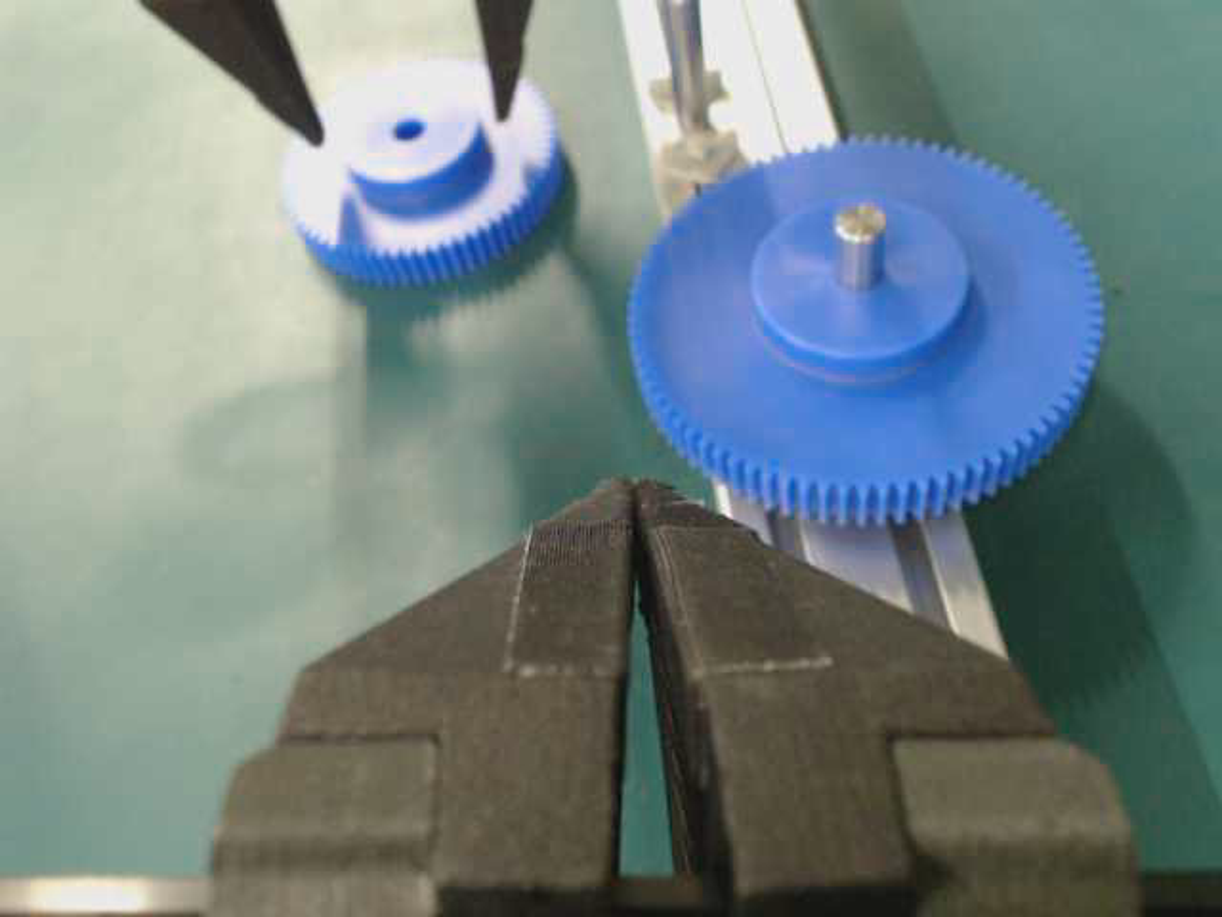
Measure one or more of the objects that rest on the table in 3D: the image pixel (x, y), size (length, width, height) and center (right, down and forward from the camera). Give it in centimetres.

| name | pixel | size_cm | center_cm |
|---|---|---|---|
| small blue gear | [415, 178] | [9.4, 9.2, 2.6] | [-6.6, -10.1, 43.0] |

